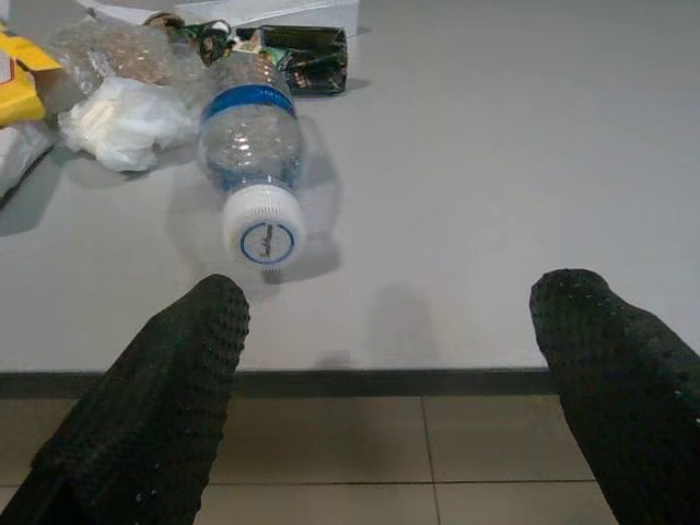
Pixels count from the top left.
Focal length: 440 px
> Which has more distance from the camera: the dark wrapper at (301, 49) or the white tissue wad at (121, 121)?
dark wrapper
> Width across the white tissue wad at (121, 121), please. [m] Number only.
0.062
